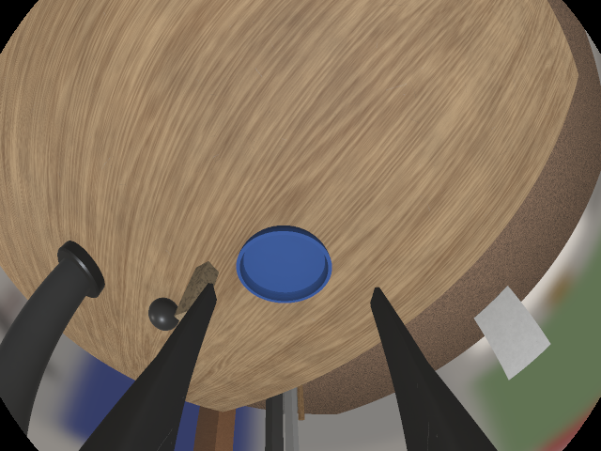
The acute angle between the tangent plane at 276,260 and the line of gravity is 90°.
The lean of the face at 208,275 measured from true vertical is 0°.
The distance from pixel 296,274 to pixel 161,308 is 154 millimetres.
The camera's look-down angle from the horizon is 60°.
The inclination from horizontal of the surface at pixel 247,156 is 0°.
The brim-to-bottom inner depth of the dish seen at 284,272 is 10 millimetres.
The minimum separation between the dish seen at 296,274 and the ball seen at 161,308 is 98 millimetres.
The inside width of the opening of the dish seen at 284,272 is 76 millimetres.
